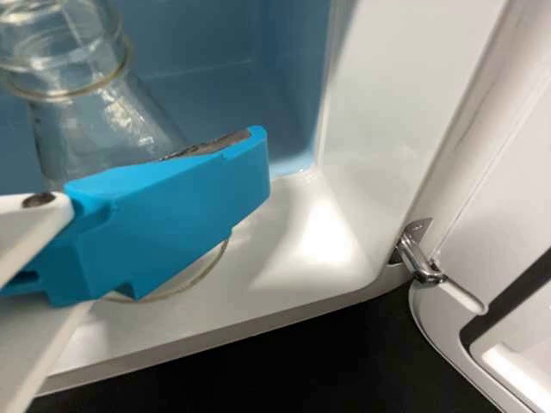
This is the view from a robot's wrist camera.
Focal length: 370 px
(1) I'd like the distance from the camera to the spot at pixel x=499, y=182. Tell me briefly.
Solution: Somewhere near 11.5 cm.
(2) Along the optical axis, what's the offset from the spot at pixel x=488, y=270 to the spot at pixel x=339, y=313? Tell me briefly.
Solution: Estimated 6.2 cm.
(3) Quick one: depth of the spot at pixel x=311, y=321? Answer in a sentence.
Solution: That's 19.0 cm.
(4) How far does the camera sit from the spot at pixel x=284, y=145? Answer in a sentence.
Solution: I'd estimate 22.4 cm.
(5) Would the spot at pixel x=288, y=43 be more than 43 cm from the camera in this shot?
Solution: no
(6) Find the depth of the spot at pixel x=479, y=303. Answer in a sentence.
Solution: Its depth is about 14.1 cm.
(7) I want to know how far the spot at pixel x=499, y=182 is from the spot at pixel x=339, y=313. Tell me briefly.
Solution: Just about 10.6 cm.
